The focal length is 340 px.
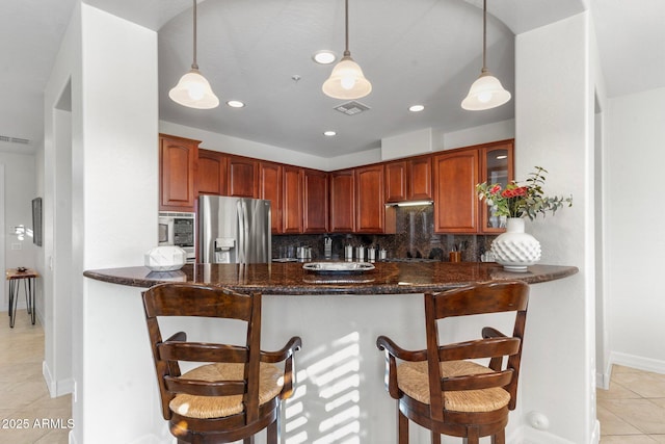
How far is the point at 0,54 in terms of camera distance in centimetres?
250

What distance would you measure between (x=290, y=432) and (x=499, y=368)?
100cm

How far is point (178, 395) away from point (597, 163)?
357cm

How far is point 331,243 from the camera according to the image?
5781mm

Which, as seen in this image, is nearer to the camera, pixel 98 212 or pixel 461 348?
pixel 461 348

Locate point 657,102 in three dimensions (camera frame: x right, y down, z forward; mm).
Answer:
(3084, -1135, 3244)

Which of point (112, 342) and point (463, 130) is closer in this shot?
point (112, 342)

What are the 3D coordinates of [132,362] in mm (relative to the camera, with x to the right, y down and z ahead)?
(-1117, 784, 1908)

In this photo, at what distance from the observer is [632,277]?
334 cm

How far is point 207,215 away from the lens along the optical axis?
11.9 feet

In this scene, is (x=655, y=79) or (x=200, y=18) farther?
(x=655, y=79)

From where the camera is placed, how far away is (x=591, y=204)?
1.98 metres

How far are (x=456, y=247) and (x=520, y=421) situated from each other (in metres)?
2.56

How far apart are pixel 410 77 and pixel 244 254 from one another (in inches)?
99.4

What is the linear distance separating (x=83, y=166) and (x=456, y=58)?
2553 millimetres

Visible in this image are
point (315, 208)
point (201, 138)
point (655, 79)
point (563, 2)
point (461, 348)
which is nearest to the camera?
point (461, 348)

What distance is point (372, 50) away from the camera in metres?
2.44

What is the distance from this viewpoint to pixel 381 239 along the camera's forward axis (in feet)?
17.1

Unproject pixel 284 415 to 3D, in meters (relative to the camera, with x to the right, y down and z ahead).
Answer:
(-0.23, 0.92, 1.63)

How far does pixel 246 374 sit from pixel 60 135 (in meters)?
2.76

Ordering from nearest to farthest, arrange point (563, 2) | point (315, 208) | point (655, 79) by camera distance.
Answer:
point (563, 2) → point (655, 79) → point (315, 208)

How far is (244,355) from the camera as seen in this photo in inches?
40.9

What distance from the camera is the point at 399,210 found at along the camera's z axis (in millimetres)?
4926
